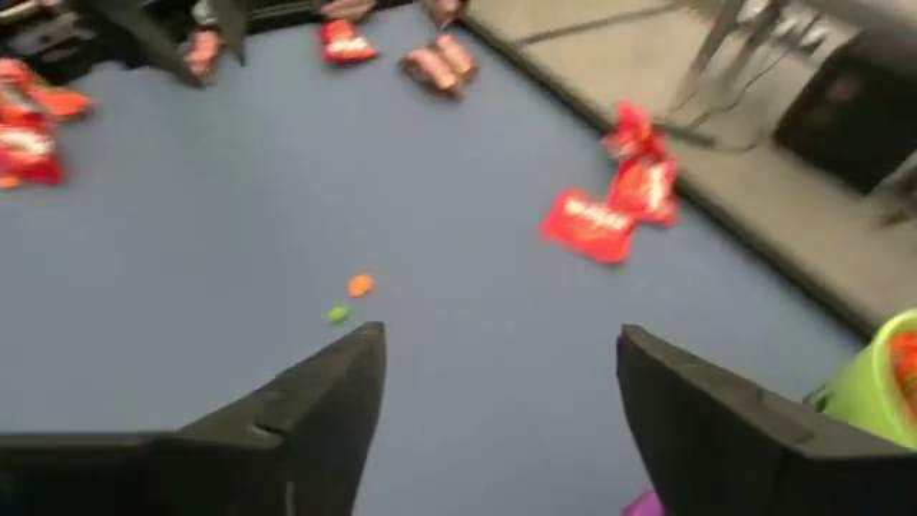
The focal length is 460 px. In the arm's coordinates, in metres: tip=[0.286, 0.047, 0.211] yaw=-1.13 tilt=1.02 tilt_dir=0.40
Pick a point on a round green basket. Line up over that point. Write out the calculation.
Round green basket: at (857, 399)
Spot straight below the gripper: (455, 509)
Offset right in the picture ≈ 0.231 m
Offset up in the picture ≈ 0.048 m
Picture right, in the arm's axes = (cos(yaw), sin(yaw)) = (cos(-1.13), sin(-1.13)) = (0.427, -0.904)
Picture up, in the arm's axes = (-sin(yaw), cos(yaw)) = (0.904, 0.427)
Move = offset right · picture right + offset up · picture up = 0.231 · (0.427, -0.904) + 0.048 · (0.904, 0.427) = (0.142, -0.188) m
Target = tip + move = (0.286, 0.047) + (0.142, -0.188) = (0.428, -0.141) m
Distance to move = √(0.142² + (-0.188)²) = 0.236 m
Lined up before moving (within 0.02 m)? 0.236 ≥ 0.02, so no
